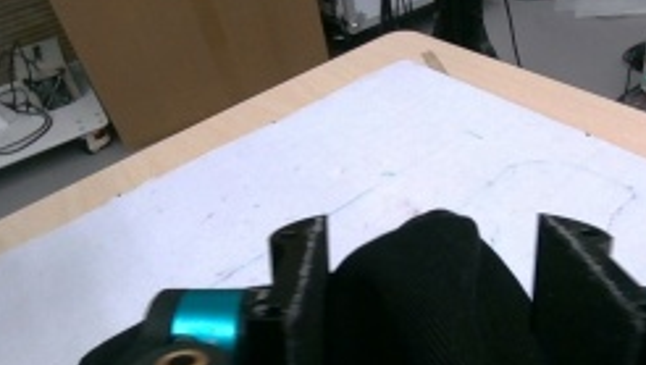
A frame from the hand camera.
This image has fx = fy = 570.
I'd like to know which is nearer the camera: the point at (248, 3) or the point at (119, 279).
A: the point at (248, 3)
B: the point at (119, 279)
B
is the point at (513, 153) behind the point at (182, 59) depth-wise
A: No
B: Yes
A
i need the depth for the point at (140, 240)
A: 0.38 m
B: 0.19 m
C: 0.74 m
A
Please report the distance between the lens and the point at (106, 143).
A: 1.96 m
B: 3.55 m
A
Can you tell how far the point at (313, 53) is from the camera?
A: 3.89 m
B: 7.75 m
C: 1.95 m
D: 0.98 m
C
